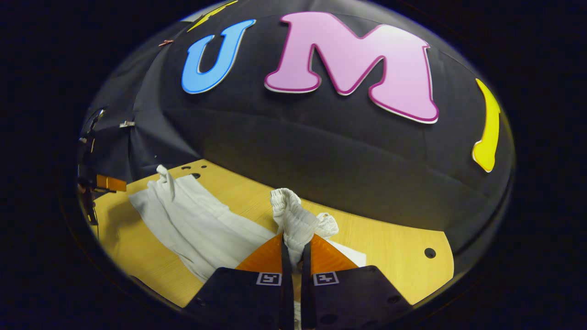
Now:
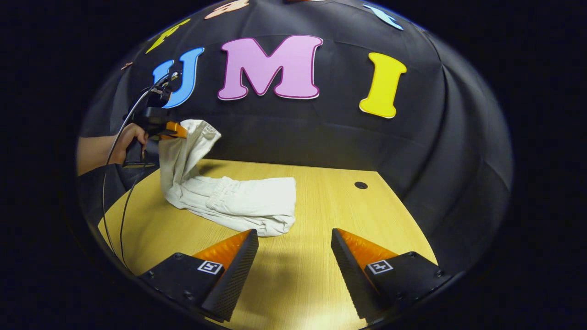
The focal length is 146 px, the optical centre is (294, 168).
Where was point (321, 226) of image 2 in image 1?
out of view
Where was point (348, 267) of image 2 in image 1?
on the gripper
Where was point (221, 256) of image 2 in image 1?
on the gripper
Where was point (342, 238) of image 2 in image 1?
on the gripper
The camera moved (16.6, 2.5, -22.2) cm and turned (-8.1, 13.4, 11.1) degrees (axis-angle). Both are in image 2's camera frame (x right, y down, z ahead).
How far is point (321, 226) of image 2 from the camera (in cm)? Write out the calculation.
In image 1: out of view, so can't triangulate
Depth by eye ≈ 34.8 cm
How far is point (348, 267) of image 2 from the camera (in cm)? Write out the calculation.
In image 1: it moves with the camera, so can't triangulate
Depth by eye ≈ 7.9 cm
